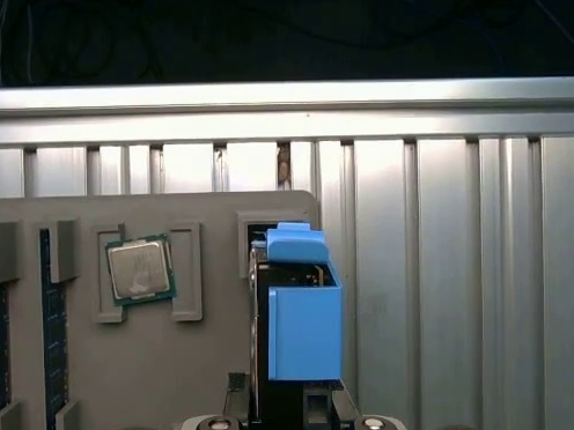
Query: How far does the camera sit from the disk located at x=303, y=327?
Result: 12.3 cm
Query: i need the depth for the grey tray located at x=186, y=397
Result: 27.6 cm
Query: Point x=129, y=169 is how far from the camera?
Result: 28.2 cm
